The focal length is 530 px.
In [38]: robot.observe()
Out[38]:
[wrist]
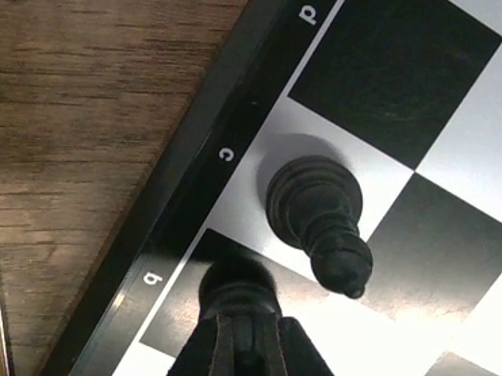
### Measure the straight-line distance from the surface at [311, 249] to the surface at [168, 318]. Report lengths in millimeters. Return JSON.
{"estimate_mm": 46}

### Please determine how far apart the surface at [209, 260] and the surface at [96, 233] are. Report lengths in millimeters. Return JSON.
{"estimate_mm": 32}

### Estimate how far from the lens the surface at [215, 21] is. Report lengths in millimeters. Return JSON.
{"estimate_mm": 114}

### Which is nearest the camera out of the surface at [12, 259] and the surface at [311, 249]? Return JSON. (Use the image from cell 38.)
{"estimate": "surface at [311, 249]"}

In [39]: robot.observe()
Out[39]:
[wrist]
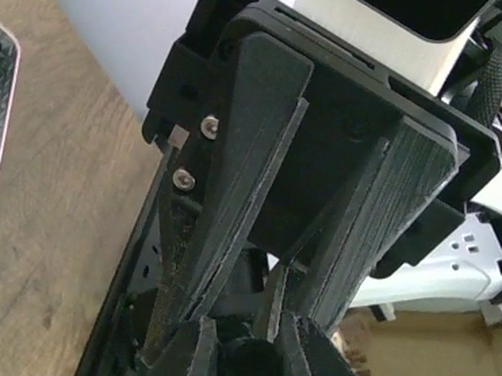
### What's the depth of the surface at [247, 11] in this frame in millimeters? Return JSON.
{"estimate_mm": 143}

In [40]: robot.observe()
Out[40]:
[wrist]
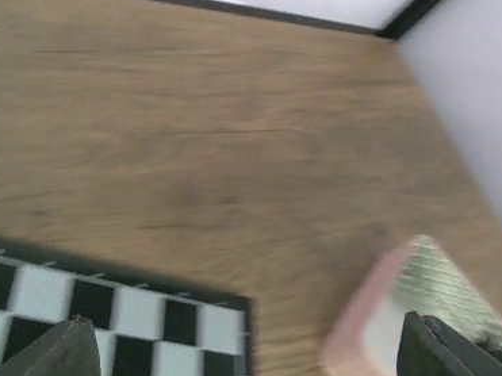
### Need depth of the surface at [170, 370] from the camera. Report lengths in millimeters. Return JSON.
{"estimate_mm": 354}

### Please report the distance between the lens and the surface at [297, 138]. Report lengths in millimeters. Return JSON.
{"estimate_mm": 576}

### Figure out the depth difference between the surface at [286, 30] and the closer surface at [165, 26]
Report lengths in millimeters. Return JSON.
{"estimate_mm": 128}

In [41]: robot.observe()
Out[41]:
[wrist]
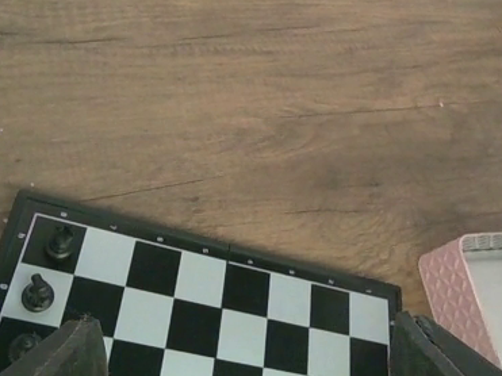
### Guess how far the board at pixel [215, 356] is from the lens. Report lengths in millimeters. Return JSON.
{"estimate_mm": 335}

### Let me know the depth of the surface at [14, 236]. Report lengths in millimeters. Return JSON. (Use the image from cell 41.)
{"estimate_mm": 318}

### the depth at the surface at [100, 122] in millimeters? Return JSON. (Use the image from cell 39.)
{"estimate_mm": 584}

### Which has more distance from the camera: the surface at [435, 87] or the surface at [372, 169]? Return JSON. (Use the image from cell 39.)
{"estimate": "surface at [435, 87]"}

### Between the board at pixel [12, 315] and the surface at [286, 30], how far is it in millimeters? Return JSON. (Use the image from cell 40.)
{"estimate_mm": 496}

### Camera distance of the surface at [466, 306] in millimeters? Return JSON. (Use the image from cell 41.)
{"estimate_mm": 412}

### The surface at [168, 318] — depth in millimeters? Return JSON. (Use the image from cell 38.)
{"estimate_mm": 118}

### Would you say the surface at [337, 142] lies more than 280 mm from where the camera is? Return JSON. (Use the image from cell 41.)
{"estimate": true}

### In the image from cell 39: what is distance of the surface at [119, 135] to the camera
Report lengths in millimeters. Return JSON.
{"estimate_mm": 610}

